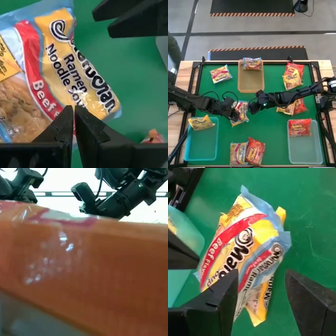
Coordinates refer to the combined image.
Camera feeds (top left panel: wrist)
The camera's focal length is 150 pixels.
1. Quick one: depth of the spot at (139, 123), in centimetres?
30.4 centimetres.
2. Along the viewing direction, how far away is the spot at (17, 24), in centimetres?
11.1 centimetres.
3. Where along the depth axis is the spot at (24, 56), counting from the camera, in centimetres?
10.8 centimetres.
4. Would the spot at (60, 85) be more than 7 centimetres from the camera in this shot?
Yes.
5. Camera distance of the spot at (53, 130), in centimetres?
6.7 centimetres.
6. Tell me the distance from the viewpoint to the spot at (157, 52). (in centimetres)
37.9 centimetres.
